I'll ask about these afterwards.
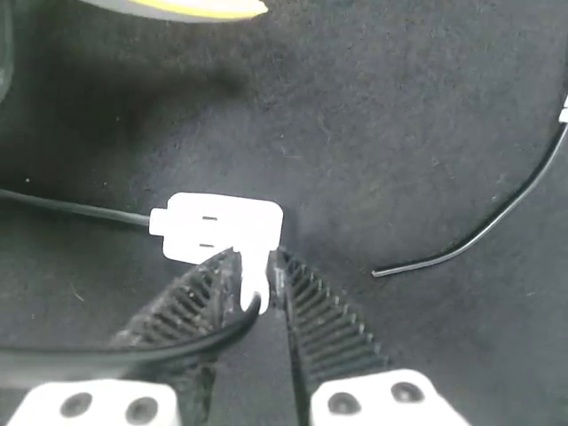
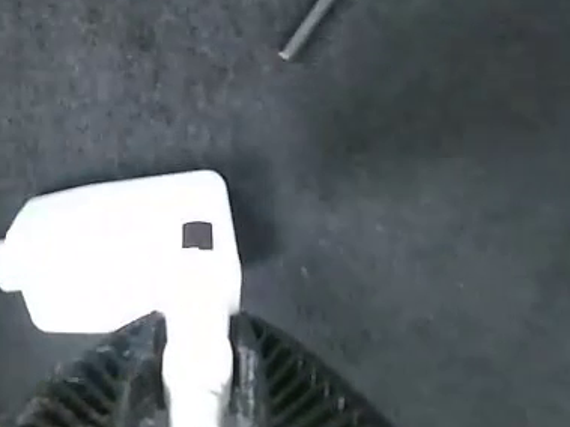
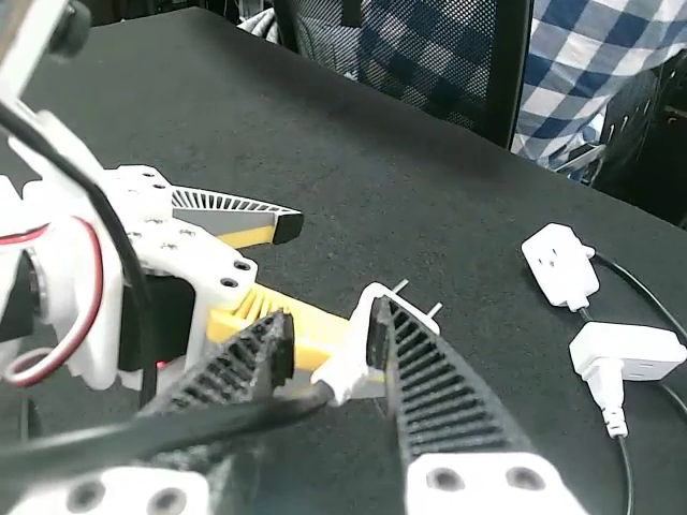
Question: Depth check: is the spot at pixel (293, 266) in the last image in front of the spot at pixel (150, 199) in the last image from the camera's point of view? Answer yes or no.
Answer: no

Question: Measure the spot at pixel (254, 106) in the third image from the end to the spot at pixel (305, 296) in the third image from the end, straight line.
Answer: 10.6 centimeters

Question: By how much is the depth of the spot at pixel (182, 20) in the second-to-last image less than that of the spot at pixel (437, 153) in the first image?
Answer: 5.4 centimeters

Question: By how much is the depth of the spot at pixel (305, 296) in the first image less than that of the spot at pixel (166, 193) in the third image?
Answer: 6.8 centimeters

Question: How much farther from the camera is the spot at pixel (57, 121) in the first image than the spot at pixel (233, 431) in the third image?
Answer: 9.0 centimeters

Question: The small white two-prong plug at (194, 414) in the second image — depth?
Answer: 11.6 centimeters

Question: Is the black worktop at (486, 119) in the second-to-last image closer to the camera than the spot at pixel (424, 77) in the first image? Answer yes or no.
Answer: yes

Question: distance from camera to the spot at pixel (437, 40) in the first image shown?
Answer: 19.1 centimeters

